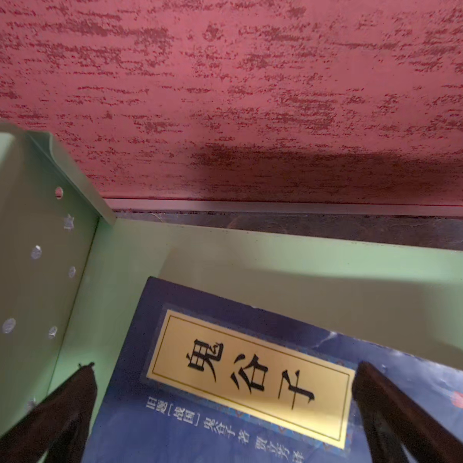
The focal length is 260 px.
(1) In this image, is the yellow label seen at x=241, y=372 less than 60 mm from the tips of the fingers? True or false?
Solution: True.
